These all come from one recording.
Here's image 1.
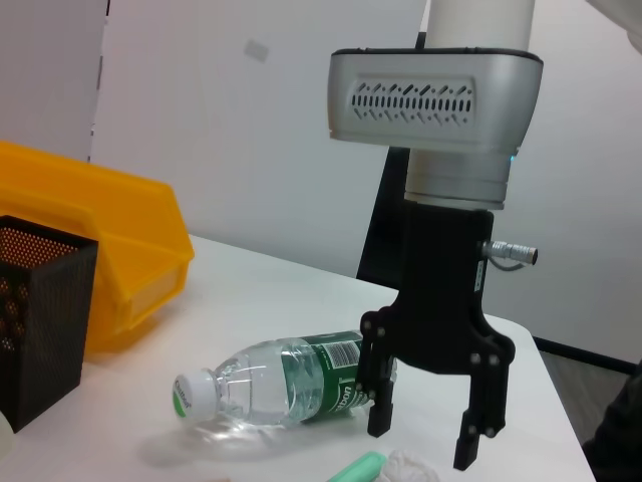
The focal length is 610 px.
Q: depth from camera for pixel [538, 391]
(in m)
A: 0.608 m
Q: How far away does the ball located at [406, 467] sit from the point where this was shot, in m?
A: 0.376 m
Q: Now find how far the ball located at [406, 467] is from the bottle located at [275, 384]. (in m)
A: 0.100 m
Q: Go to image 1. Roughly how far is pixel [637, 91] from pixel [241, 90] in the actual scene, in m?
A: 1.918 m
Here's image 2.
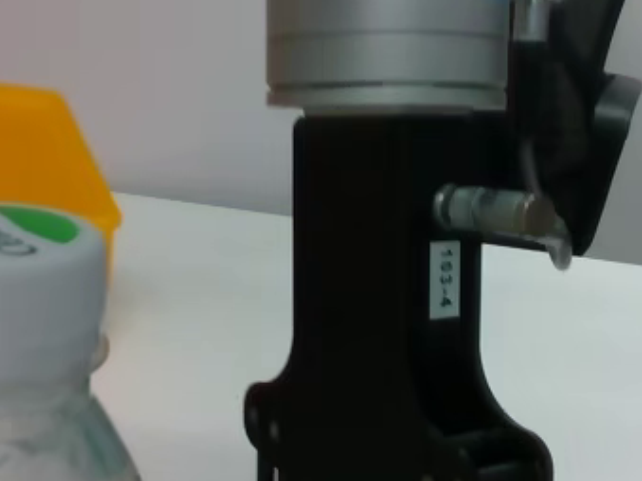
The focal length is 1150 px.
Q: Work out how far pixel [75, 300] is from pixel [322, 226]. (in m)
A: 0.084 m
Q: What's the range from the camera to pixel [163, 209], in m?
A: 0.820 m
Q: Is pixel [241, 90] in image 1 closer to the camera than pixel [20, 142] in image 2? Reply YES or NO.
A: NO
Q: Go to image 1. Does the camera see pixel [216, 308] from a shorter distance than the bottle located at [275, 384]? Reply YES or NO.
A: NO
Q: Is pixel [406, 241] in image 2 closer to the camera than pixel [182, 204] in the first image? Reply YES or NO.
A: YES
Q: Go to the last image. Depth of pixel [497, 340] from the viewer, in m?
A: 0.635 m
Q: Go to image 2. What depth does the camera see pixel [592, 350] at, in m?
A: 0.633 m
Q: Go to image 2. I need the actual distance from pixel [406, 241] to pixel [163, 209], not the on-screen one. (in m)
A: 0.607 m
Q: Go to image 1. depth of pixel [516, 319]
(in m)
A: 2.495 m
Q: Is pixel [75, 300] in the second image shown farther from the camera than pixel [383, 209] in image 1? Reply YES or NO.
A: NO
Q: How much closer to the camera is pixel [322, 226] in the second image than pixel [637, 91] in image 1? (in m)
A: 1.977 m
